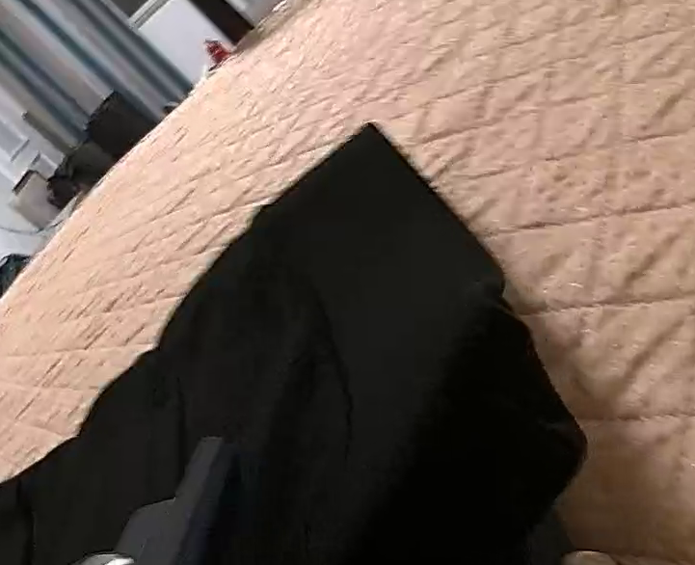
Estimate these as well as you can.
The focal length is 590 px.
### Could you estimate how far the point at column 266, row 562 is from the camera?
Approximately 12.0 centimeters

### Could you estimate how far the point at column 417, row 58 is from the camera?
Approximately 30.9 centimeters

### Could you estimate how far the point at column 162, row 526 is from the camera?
Approximately 8.3 centimeters

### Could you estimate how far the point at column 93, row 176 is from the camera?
Approximately 363.0 centimeters

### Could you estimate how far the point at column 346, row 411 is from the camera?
Approximately 13.5 centimeters

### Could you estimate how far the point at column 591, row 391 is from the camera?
Approximately 12.2 centimeters

